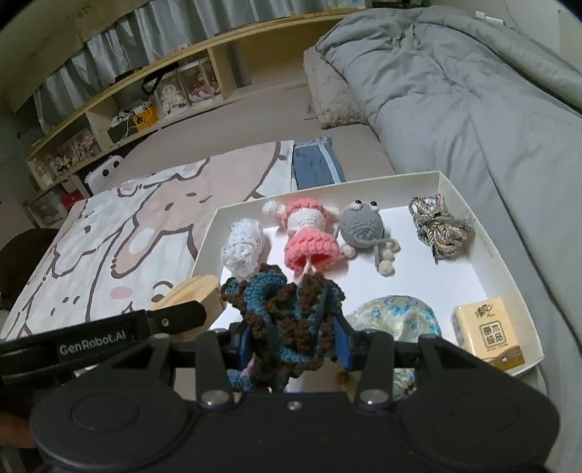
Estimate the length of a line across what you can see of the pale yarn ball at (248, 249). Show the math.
True span ≈ 4.6 cm
Edge pixels: (225, 244), (262, 252)
Span in the image = √((262 - 225)² + (252 - 244)²) = 38 px
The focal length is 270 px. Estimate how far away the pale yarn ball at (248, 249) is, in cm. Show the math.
Distance = focal length × true span / span in the image = 270 × 4.6 / 38 = 32.7 cm
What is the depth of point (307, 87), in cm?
90.3
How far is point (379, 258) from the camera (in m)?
0.29
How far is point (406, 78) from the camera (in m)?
0.44
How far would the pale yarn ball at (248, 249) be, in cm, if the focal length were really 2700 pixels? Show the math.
Distance = focal length × true span / span in the image = 2700 × 4.6 / 38 = 326.8 cm
